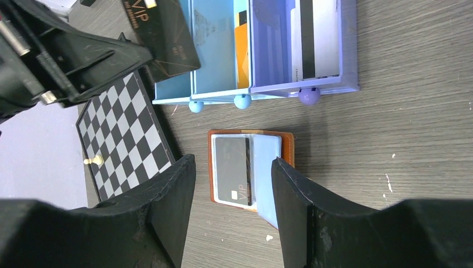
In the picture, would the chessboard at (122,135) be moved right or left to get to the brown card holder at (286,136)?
right

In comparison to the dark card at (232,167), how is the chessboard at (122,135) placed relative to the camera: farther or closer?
farther

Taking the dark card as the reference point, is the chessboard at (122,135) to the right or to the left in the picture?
left

